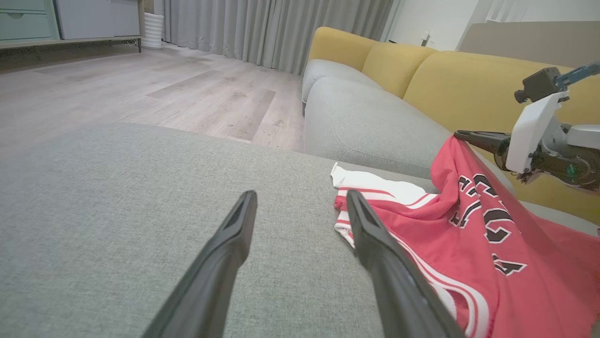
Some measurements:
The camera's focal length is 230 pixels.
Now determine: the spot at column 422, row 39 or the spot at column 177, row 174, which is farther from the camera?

The spot at column 422, row 39.

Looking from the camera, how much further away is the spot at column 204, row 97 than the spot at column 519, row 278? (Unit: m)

1.393 metres.

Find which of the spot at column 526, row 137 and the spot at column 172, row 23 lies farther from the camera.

The spot at column 172, row 23.

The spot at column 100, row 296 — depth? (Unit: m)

0.134 metres.

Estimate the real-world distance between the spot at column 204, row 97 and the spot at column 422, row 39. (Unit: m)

1.913 metres.

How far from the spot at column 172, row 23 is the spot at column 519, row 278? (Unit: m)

4.004 metres.

